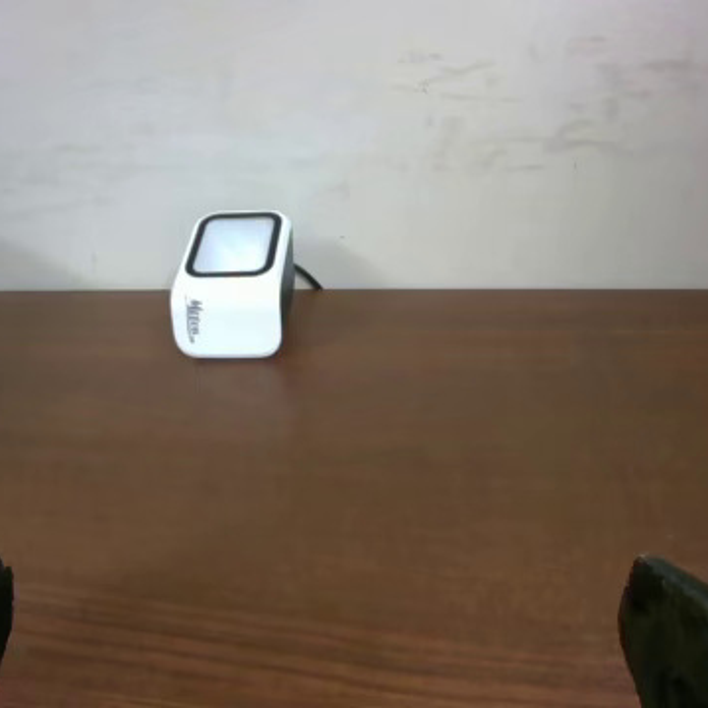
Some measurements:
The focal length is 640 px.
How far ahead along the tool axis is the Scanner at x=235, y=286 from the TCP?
about 40.8 cm
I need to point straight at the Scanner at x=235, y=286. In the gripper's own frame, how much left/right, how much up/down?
left: 6.4 cm, then down: 9.1 cm
